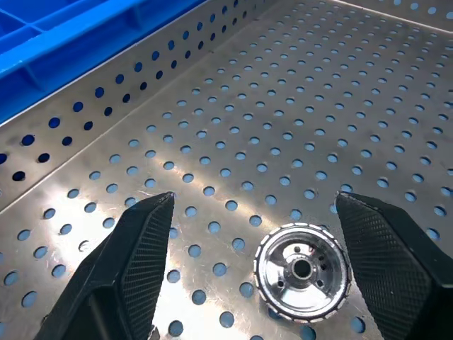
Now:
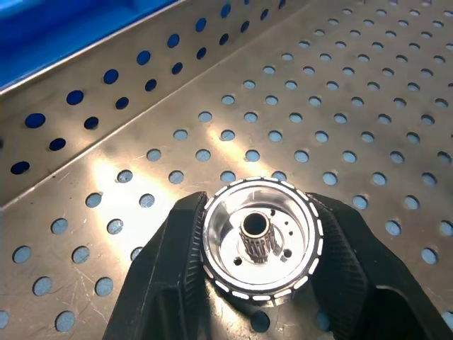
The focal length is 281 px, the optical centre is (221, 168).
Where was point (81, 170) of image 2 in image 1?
[15, 212]
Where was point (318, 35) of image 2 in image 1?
[211, 82]
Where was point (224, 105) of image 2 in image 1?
[132, 148]
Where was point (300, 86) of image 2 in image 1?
[194, 125]
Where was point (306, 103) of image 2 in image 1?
[197, 138]
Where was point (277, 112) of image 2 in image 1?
[174, 148]
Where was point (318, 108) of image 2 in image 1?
[206, 141]
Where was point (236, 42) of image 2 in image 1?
[143, 97]
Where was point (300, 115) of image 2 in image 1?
[192, 148]
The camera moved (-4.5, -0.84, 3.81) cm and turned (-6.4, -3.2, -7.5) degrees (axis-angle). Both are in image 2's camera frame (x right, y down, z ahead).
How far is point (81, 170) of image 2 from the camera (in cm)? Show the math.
Same point in image 1: (15, 212)
Lens distortion: small
With the camera's turn undone = (15, 212) rotated by (6.4, 3.2, 7.5) degrees = (38, 154)
Shift in x = 38 - 81 = -43 px
Pixels from centre = 38 - 221 = -183 px
Depth = (focal length × move right - pixels from centre × move ahead) / shift = (281 × (-4.5) - (-183) × 3.81) / (-43) = (-1264.5 - (-697.23)) / (-43) = -567.27 / (-43) = 13.2 cm
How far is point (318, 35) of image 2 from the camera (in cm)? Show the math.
Same point in image 1: (211, 82)
Lens distortion: small
With the camera's turn undone = (211, 82) rotated by (6.4, 3.2, 7.5) degrees = (240, 47)
Shift in x = 240 - 318 = -78 px
Pixels from centre = 240 - 221 = 19 px
Depth = (focal length × move right - pixels from centre × move ahead) / shift = (281 × (-4.5) - 19 × 3.81) / (-78) = (-1264.5 - 72.39) / (-78) = -1336.89 / (-78) = 17.1 cm
